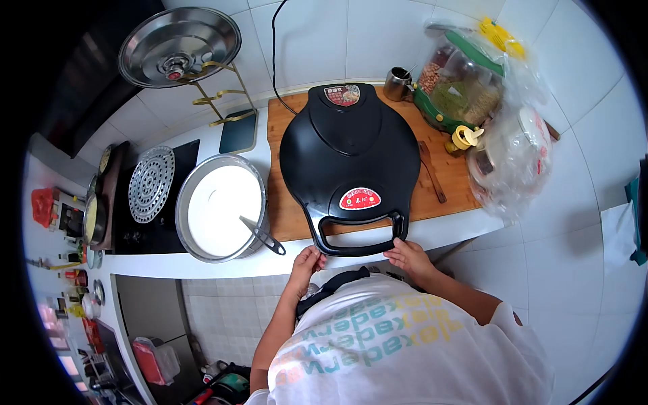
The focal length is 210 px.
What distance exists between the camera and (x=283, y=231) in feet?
1.74

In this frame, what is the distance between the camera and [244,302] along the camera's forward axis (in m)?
1.21

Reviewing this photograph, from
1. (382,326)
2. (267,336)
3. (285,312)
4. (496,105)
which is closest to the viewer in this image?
(382,326)

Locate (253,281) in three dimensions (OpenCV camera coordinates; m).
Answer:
(-0.576, 0.502, 1.249)

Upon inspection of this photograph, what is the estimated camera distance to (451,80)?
472 millimetres

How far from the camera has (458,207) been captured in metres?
0.56

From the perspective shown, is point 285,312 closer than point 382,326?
No

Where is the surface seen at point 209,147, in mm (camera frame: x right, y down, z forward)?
(-476, -216, 634)

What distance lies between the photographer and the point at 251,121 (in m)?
0.64

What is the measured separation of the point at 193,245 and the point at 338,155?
1.441ft

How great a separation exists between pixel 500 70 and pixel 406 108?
0.37 meters

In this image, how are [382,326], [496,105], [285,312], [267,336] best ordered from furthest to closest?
[496,105] → [285,312] → [267,336] → [382,326]

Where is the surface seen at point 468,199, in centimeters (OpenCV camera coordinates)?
(41.0, -2.2, 56.7)

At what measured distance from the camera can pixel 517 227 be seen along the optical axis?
52.3 cm

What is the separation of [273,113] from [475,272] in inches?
42.93

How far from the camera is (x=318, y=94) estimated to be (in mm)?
497

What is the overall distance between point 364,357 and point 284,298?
0.830 ft

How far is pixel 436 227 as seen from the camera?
1.824 ft

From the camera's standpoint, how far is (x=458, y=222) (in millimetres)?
569

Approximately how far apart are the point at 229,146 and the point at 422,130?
658mm

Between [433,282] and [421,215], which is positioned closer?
[433,282]

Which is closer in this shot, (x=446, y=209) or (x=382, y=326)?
(x=382, y=326)

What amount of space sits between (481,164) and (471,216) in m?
0.18
